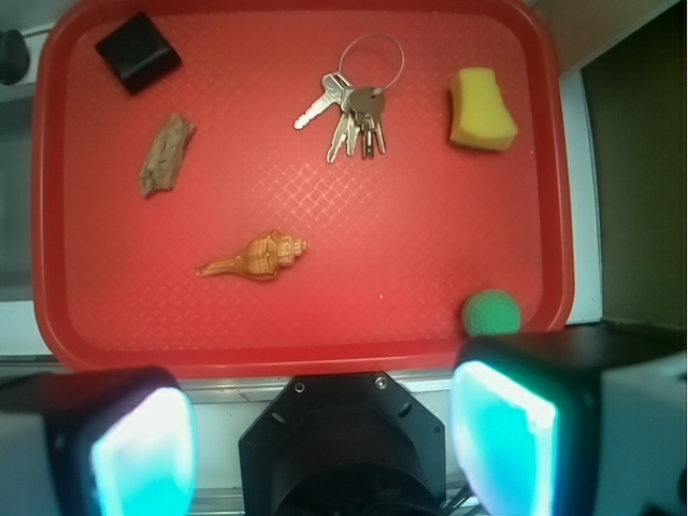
### whats closer to the camera the spot at pixel (380, 484) or the spot at pixel (561, 28)
Options: the spot at pixel (561, 28) | the spot at pixel (380, 484)
the spot at pixel (380, 484)

### whats closer to the camera the spot at pixel (590, 148) or the spot at pixel (673, 122)
Options: the spot at pixel (590, 148) | the spot at pixel (673, 122)
the spot at pixel (673, 122)

### whats closer to the camera the spot at pixel (141, 240) or the spot at pixel (291, 467)
Options: the spot at pixel (291, 467) | the spot at pixel (141, 240)
the spot at pixel (291, 467)

